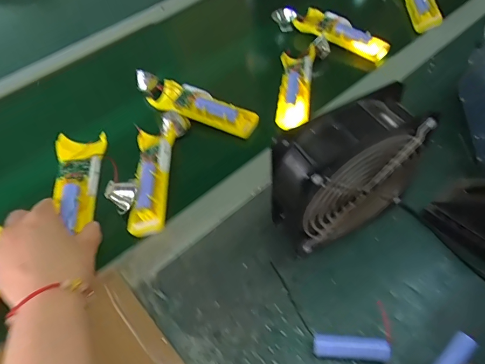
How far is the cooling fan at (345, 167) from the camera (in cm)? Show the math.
Edges: (272, 204), (437, 122)
True size: about 19.6 cm
Size in the image = sqrt((437 - 272)^2 + (204 - 122)^2) = 184 px
Focal length: about 390 px
Distance = focal length * true size / size in the image = 390 * 19.6 / 184 = 41.5 cm
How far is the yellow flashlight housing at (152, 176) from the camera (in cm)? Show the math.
Edges: (156, 135), (144, 237)
True size: about 13.3 cm
Size in the image = sqrt((156 - 144)^2 + (237 - 135)^2) = 103 px
Distance = focal length * true size / size in the image = 390 * 13.3 / 103 = 50.4 cm
